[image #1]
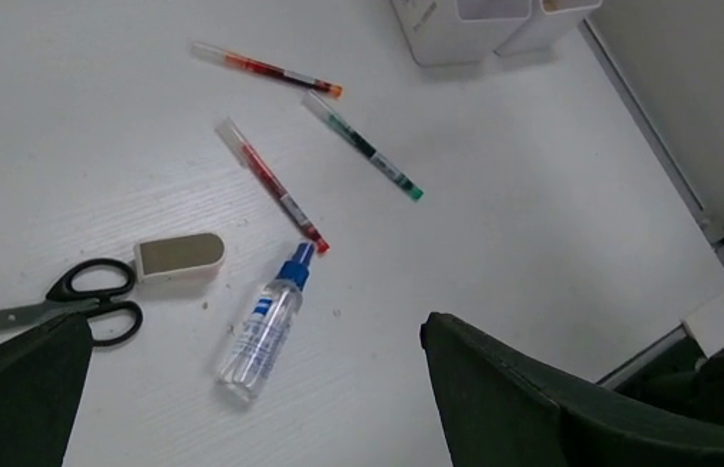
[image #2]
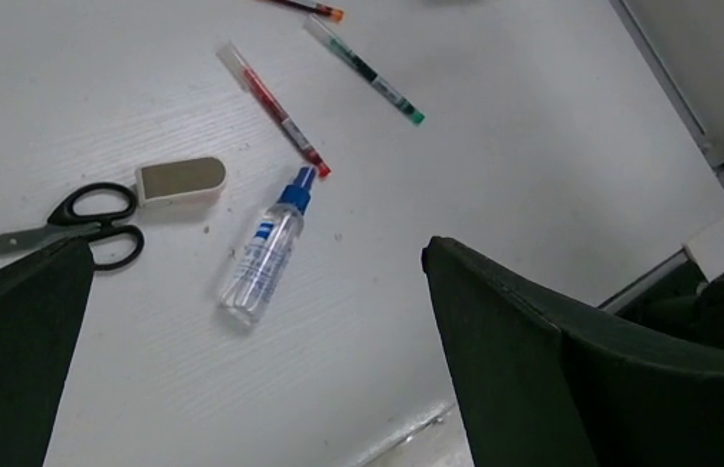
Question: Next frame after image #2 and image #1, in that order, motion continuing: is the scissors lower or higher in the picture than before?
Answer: lower

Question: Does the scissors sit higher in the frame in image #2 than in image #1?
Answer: yes

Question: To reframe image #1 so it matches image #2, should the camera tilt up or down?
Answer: down

